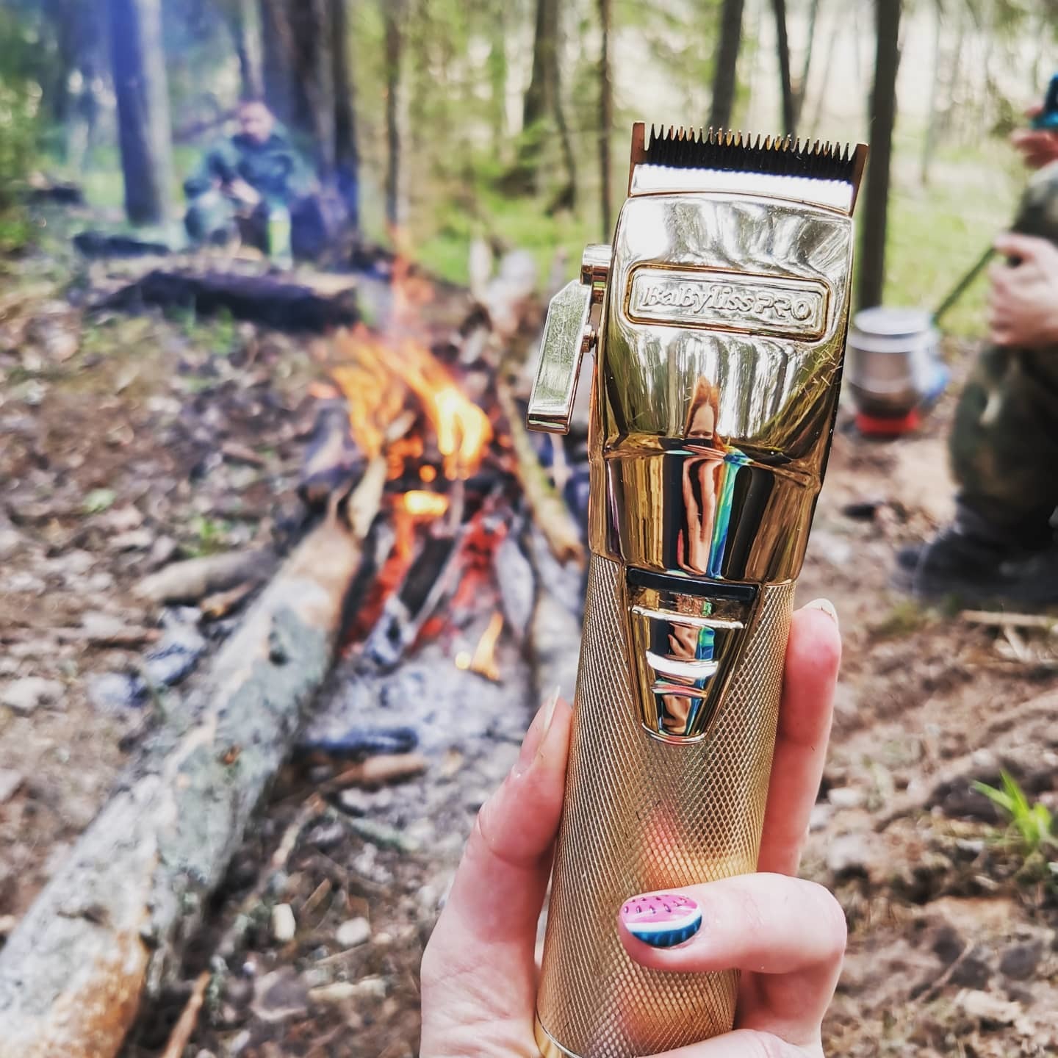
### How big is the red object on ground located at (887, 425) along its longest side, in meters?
About 0.09 metres

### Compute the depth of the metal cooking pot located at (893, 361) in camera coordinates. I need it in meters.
About 1.79 metres

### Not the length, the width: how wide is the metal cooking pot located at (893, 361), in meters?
About 0.15 metres

